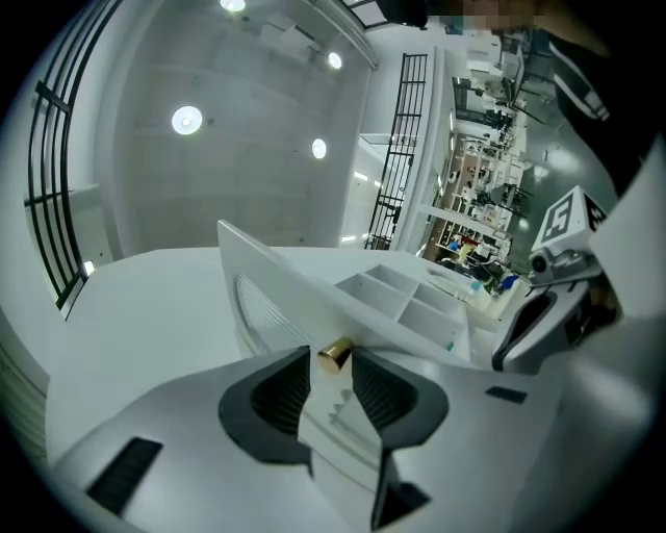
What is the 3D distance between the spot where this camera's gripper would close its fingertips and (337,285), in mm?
625

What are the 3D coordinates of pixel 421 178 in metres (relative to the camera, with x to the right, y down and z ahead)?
(2.326, -2.321, 3.399)

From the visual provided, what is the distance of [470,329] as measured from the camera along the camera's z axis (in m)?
0.676

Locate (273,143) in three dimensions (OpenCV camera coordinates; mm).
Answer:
(-1453, -3106, 3143)

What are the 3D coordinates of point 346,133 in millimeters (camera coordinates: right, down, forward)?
(431, -4101, 3899)

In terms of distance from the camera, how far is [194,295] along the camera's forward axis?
2.535ft

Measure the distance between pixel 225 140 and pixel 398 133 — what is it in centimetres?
442.2

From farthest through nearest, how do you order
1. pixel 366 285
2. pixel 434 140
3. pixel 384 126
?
1. pixel 384 126
2. pixel 434 140
3. pixel 366 285

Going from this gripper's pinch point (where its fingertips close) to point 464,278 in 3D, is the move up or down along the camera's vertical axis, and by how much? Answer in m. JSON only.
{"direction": "down", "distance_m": 0.091}

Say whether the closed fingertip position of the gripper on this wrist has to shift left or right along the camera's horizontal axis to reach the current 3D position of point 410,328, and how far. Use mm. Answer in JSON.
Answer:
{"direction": "right", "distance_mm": 408}

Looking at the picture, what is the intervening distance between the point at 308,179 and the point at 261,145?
1.628 m

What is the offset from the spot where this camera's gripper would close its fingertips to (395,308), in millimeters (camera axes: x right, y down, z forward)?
(330, 161, 670)

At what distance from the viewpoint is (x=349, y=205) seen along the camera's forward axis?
4.829 meters

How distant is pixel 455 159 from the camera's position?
2.991 meters

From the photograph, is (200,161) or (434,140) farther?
(434,140)

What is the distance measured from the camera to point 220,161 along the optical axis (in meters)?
2.567

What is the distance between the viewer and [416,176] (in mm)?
3401

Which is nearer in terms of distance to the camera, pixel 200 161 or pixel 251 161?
pixel 200 161

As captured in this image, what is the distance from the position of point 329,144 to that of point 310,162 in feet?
2.842

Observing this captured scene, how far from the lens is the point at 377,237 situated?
5017mm

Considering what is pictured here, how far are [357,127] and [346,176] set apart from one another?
5.313 ft

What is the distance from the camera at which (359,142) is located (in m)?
4.086

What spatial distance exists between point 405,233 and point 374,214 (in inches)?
56.24

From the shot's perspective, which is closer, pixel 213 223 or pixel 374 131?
pixel 213 223

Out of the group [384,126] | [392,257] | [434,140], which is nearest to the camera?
[392,257]

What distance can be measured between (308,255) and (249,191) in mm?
2956

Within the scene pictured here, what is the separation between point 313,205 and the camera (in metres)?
4.779
